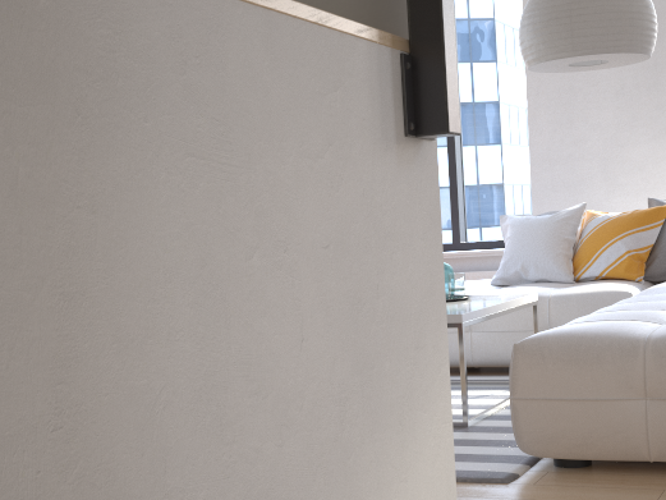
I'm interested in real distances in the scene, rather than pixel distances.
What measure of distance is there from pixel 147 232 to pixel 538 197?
6.66 meters

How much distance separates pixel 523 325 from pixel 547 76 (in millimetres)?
2362

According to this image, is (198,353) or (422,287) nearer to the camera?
(198,353)

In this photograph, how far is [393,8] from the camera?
1752 millimetres

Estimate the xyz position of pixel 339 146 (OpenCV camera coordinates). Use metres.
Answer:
(0.01, -0.13, 1.44)

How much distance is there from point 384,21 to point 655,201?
4.84 m

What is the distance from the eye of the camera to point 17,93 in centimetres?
89

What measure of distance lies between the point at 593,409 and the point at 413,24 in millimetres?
2020

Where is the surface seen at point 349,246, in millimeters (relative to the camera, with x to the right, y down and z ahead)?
(21, -5, 1457)

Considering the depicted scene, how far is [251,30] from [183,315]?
0.34 m

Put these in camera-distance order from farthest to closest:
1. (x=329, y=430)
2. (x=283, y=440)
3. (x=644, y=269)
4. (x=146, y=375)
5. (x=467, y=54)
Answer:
1. (x=467, y=54)
2. (x=644, y=269)
3. (x=329, y=430)
4. (x=283, y=440)
5. (x=146, y=375)

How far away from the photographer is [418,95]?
1.67 metres

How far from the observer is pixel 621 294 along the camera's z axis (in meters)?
5.52

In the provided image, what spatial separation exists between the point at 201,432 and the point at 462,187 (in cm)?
720

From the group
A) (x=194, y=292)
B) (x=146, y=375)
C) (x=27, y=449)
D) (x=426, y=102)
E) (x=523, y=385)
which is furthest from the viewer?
(x=523, y=385)

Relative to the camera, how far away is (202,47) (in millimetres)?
1156

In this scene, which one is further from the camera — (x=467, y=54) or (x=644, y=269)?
(x=467, y=54)

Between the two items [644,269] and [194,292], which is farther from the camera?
[644,269]

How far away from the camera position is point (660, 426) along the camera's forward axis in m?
3.33

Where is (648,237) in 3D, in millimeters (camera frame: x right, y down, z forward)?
(1673, -64, 6086)

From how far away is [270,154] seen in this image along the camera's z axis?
1275 mm

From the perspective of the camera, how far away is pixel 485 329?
5786mm

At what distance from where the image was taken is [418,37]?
1672 millimetres
